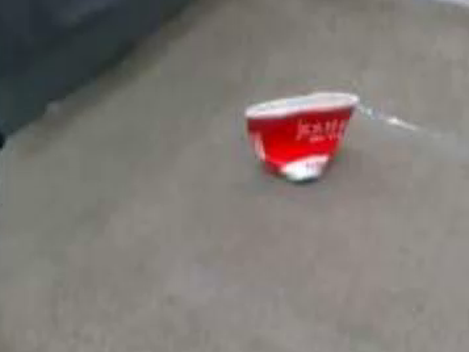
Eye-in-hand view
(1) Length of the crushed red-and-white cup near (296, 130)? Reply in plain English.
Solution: Estimated 0.129 m.
